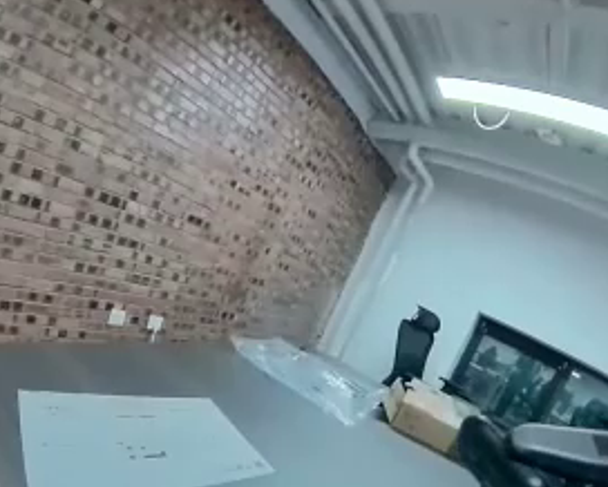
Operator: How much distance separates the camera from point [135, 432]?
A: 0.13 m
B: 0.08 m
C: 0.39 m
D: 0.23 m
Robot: C: 0.39 m
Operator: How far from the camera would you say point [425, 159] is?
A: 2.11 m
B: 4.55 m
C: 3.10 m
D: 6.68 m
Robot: C: 3.10 m
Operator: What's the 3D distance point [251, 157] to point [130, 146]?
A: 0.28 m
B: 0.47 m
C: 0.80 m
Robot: C: 0.80 m
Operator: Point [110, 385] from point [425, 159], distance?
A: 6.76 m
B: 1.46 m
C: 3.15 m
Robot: C: 3.15 m
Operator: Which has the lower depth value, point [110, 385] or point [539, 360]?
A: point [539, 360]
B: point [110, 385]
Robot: B: point [110, 385]
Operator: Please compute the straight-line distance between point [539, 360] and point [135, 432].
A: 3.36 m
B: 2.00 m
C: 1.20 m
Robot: A: 3.36 m
